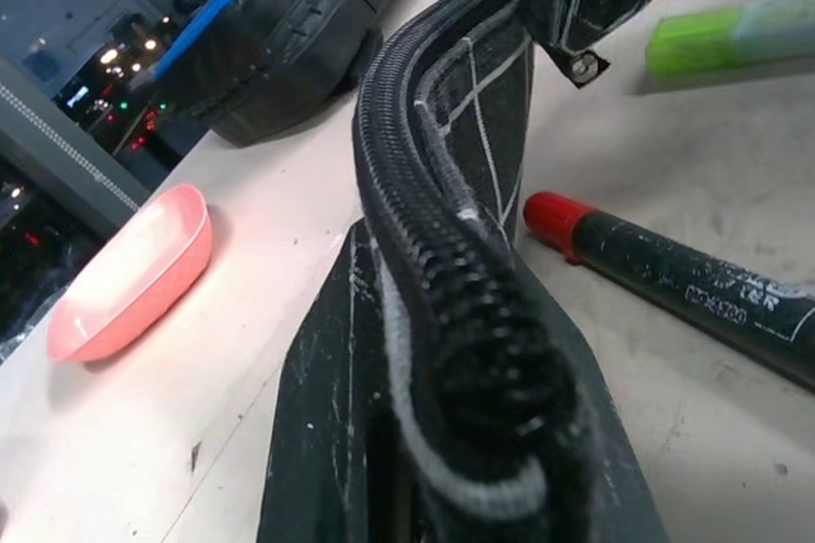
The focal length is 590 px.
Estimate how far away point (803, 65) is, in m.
0.200
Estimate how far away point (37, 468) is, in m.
0.352
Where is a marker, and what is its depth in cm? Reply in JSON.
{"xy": [777, 323], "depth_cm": 13.3}
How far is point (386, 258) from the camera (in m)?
0.062
